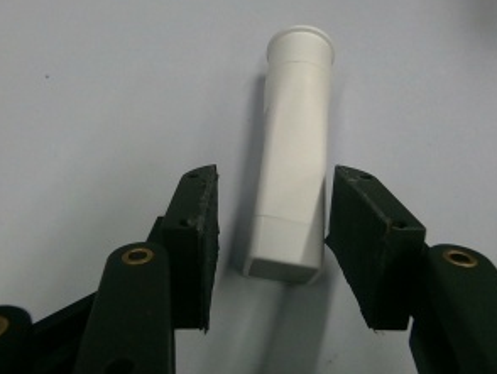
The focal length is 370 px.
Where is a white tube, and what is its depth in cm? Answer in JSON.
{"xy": [284, 259], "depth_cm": 9.4}
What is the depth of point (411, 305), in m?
0.07
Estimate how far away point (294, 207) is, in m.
0.10
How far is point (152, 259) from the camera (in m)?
0.07
